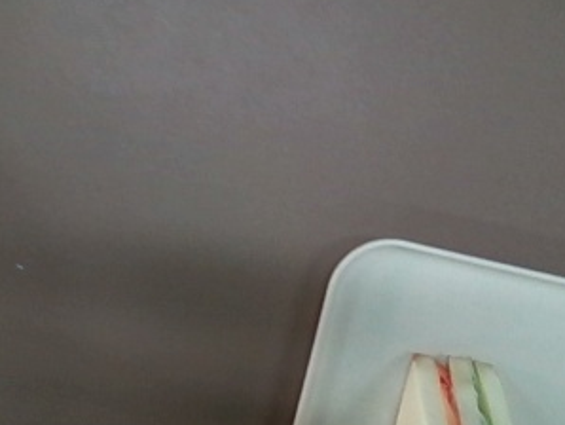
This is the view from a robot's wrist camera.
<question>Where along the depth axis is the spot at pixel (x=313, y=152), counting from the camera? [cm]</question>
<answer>41.0 centimetres</answer>
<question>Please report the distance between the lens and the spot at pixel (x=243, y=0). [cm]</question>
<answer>40.2 centimetres</answer>
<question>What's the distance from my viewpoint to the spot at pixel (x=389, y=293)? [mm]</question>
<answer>415 millimetres</answer>
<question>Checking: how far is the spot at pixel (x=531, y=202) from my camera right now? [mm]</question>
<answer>418 millimetres</answer>
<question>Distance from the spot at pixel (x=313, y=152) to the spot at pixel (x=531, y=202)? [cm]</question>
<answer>12.2 centimetres</answer>
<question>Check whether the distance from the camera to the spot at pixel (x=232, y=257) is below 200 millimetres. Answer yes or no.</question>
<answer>no</answer>
